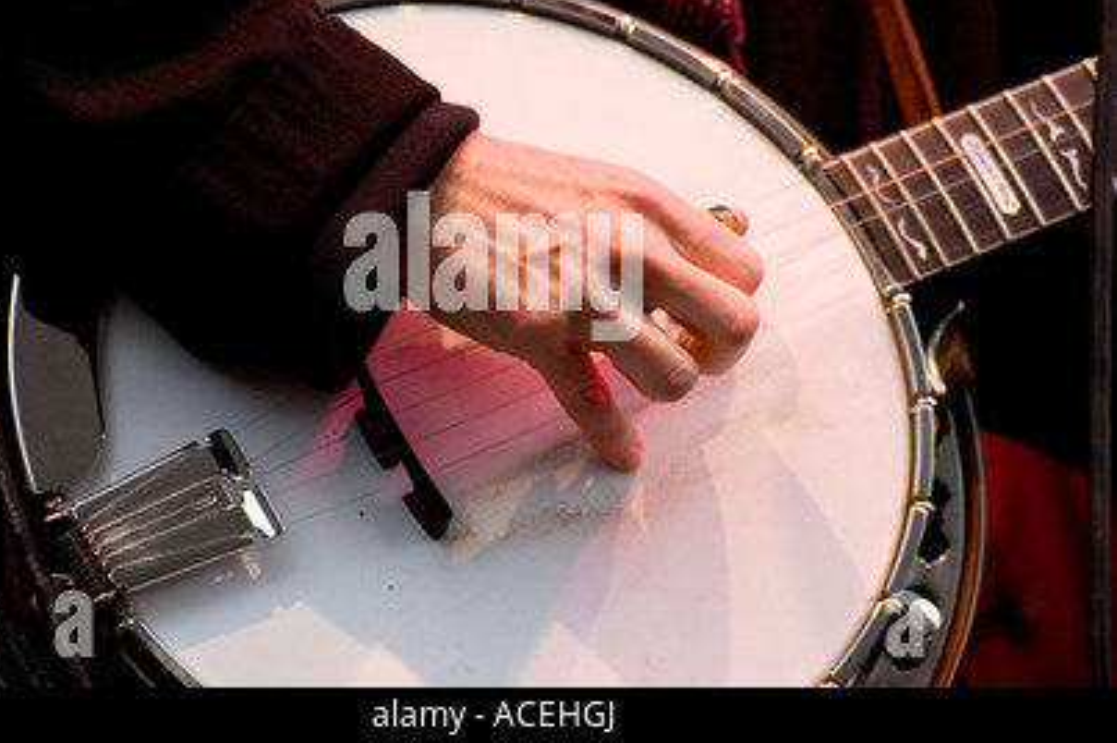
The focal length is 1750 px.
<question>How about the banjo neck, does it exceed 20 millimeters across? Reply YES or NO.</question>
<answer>YES</answer>
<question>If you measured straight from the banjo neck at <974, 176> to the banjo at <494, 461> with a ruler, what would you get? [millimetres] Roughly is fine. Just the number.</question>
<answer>206</answer>
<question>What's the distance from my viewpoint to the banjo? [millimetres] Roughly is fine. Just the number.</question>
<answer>542</answer>
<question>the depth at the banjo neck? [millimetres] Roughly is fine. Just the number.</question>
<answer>615</answer>
